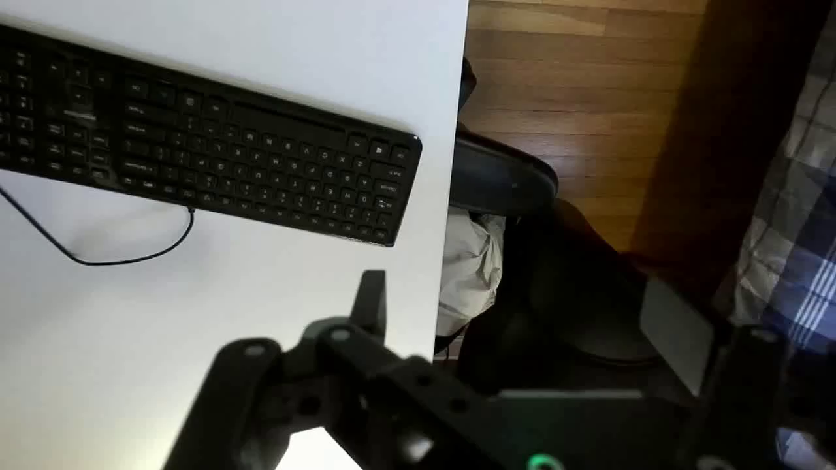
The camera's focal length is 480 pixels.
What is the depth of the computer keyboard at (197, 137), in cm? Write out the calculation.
Physical span ≈ 13.7 cm
Endpoints: (179, 205), (213, 80)
Span in pixels = √((213 − 179)² + (205 − 80)²) = 130 px
Depth = focal length × physical span / span in pixels = 480 × 13.7 / 130 = 50.6 cm
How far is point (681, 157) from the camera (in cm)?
139.5
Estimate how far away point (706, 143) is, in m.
1.381
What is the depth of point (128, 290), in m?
0.581
